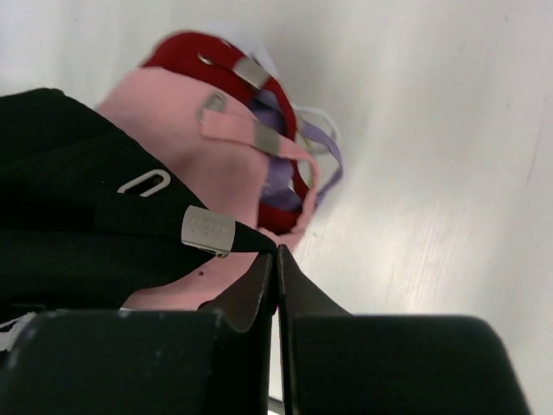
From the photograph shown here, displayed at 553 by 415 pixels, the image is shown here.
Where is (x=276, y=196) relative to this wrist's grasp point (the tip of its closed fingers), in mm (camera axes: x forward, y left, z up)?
(89, -1, 25)

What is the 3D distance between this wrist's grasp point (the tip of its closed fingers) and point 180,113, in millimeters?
100

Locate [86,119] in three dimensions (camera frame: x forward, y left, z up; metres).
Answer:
(0.165, 0.093, 0.043)

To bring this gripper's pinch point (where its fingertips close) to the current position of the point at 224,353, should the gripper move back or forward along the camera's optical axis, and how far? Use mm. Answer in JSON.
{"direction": "back", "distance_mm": 112}

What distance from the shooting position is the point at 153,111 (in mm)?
194

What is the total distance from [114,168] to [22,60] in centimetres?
53.7

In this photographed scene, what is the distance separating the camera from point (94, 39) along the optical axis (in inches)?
19.28

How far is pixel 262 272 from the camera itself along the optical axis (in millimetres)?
108

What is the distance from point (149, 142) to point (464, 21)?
371mm

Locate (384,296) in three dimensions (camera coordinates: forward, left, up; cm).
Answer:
(42.5, -13.6, -11.2)

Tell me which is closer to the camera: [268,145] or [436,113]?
[268,145]

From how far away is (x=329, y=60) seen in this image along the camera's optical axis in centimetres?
40.8

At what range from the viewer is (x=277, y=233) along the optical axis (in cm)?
24.7

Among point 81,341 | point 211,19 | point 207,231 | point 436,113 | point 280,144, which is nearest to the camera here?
point 81,341

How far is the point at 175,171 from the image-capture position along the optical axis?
0.191 meters

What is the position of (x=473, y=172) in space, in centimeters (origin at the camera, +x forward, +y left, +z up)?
(38.1, -22.4, 4.0)

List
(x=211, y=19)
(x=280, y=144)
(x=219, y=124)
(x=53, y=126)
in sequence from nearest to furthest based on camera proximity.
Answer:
(x=53, y=126) → (x=219, y=124) → (x=280, y=144) → (x=211, y=19)

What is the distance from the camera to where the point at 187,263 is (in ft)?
0.466

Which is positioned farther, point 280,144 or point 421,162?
point 421,162

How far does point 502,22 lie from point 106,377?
1.539 feet

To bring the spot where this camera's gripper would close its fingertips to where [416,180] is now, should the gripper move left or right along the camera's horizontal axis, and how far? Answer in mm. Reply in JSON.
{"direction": "right", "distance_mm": 166}

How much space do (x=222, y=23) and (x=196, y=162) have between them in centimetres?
32.6

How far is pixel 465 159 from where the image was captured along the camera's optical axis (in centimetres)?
38.2

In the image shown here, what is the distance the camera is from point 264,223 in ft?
0.760

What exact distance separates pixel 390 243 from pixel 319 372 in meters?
0.408

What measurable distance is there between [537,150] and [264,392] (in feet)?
1.388

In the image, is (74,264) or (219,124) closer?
(74,264)
